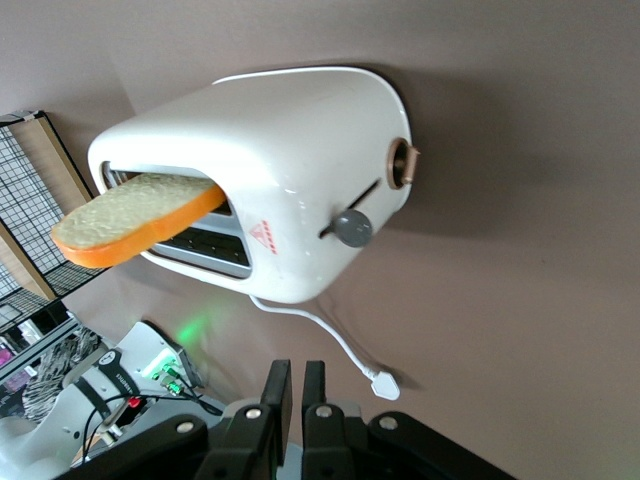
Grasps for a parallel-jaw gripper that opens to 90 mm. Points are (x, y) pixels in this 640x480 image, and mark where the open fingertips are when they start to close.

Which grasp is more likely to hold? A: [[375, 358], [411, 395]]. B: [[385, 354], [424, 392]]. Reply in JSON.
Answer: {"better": "A", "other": "misses"}

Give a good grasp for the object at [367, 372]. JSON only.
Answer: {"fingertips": [[343, 350], [354, 333]]}

